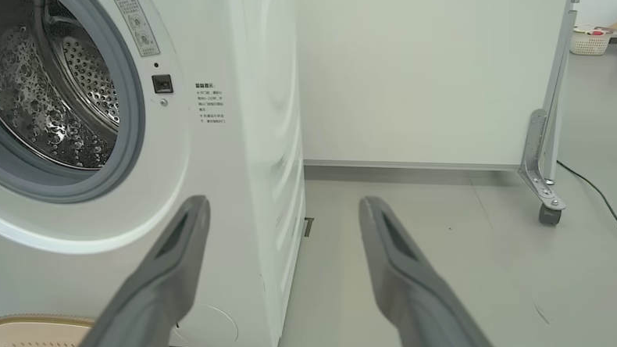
What's the range from the camera to the white partition panel at (433, 24)? No need to be exact.
928mm
Depth of the surface at (544, 41) from the viewer? No need to be exact.
920mm
What's the range from the camera to the surface at (296, 248)? No need to be exact.
797mm
nearer the camera? the surface at (523, 294) or the surface at (611, 16)
the surface at (523, 294)
Tell me the distance from the viewpoint to the surface at (518, 220). No need to be exact.
951mm
Say the depth of the surface at (349, 259). No need to be exact.
840mm
Is the surface at (212, 264) less than 250mm from the camera? Write 1 for yes and 0 for no.
0
Find the distance between the surface at (212, 264) and the white partition panel at (433, 24). No need to be exact.
748mm
